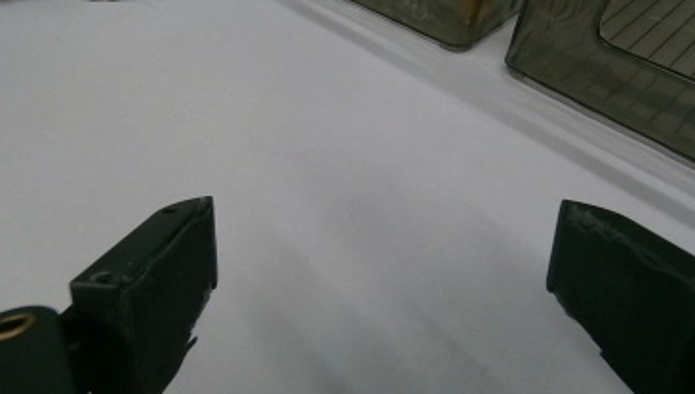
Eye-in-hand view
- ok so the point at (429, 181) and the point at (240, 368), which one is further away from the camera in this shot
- The point at (429, 181), I'd say.
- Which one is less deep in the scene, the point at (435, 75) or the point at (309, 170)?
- Looks like the point at (309, 170).
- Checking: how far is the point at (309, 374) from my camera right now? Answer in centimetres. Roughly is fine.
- Approximately 12cm.
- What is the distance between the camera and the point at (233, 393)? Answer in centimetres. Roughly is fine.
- About 12cm from the camera.
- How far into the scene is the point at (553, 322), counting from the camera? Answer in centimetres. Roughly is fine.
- It's about 13cm away.
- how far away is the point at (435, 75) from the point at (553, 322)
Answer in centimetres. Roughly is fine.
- Close to 13cm.
